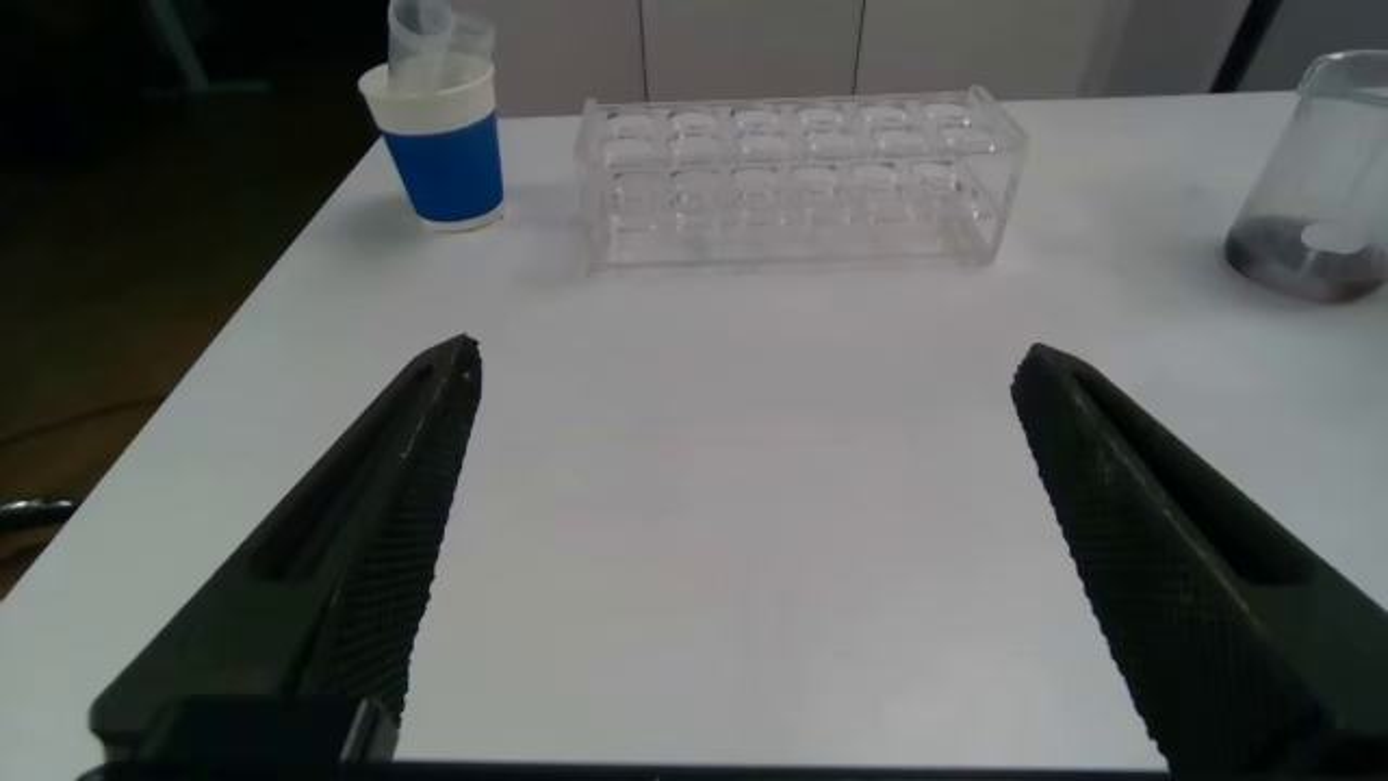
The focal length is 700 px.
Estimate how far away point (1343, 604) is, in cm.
6.9
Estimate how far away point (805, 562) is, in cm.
26.2
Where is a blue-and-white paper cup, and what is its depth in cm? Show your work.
Position in the image: (437, 126)
Edge pixels: (389, 150), (497, 141)
Span in pixels = sqrt((497 - 389)^2 + (150 - 141)^2) = 108 px
Real span: about 6.3 cm
Depth = focal length * real span / span in pixels = 700 * 6.3 / 108 = 40.8 cm
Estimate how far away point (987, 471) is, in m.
0.29
